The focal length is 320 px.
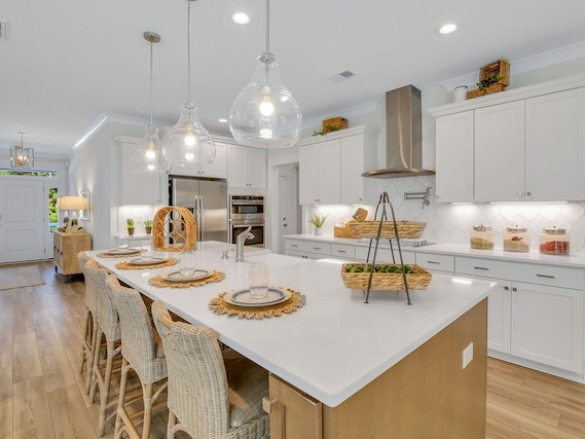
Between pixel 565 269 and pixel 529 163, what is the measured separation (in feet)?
3.14

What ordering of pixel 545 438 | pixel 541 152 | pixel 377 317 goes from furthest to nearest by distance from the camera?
pixel 541 152 > pixel 545 438 > pixel 377 317

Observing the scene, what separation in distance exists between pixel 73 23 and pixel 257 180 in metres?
3.56

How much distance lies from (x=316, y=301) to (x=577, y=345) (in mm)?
2278

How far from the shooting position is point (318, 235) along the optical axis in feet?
15.8

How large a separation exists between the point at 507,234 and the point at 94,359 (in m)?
3.58

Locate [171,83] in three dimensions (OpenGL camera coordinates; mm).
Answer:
(-1370, 1540, -3695)

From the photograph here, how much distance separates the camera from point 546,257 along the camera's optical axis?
2.56 m

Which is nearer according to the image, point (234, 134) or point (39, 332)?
point (234, 134)

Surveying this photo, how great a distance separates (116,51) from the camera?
9.80ft

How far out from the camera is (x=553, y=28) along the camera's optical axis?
2465mm

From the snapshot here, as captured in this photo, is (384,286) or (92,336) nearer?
(384,286)

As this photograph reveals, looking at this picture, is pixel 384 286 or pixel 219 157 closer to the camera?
pixel 384 286

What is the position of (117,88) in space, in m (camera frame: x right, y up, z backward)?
(-2.05, 1.54, -3.87)

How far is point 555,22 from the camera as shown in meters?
2.38

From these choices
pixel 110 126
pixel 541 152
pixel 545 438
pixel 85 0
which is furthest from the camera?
pixel 110 126

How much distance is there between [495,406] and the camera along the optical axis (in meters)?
2.07

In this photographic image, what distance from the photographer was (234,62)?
3.15 metres

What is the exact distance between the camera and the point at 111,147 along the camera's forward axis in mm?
4829

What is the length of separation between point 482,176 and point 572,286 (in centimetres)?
118

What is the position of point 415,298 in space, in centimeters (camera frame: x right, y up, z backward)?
(55, -35, -139)

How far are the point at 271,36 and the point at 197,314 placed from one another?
2380mm

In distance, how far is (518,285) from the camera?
255 cm
